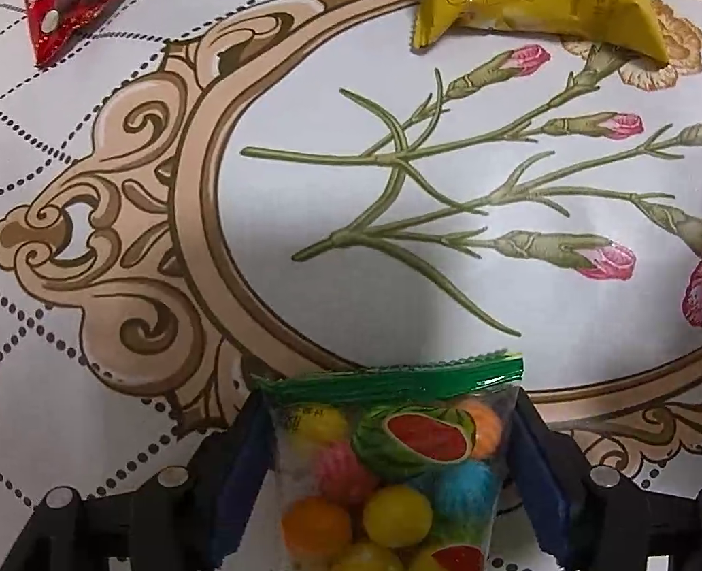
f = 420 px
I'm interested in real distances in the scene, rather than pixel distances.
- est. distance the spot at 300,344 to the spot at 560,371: 84 millimeters
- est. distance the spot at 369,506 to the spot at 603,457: 82 millimeters
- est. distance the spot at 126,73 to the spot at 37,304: 116 millimeters
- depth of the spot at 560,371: 118 millimeters
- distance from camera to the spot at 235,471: 82 millimeters
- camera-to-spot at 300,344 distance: 131 millimeters
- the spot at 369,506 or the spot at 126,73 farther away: the spot at 126,73
